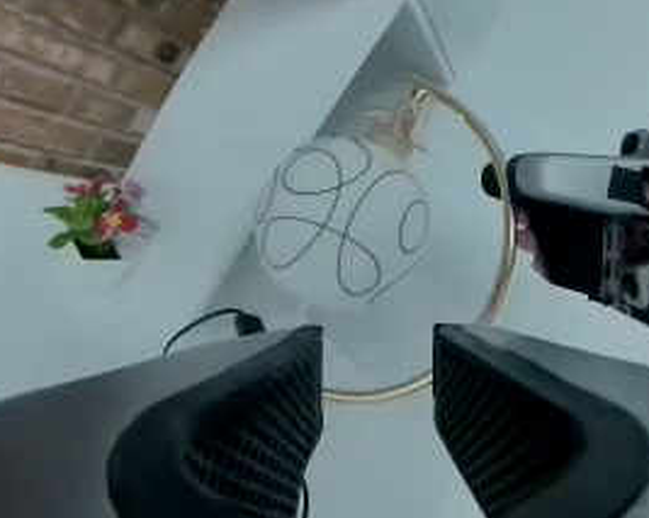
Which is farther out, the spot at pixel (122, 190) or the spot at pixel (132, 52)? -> the spot at pixel (132, 52)
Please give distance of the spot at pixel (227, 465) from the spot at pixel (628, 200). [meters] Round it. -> ~0.22 metres
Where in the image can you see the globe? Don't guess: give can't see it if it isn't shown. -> (346, 222)
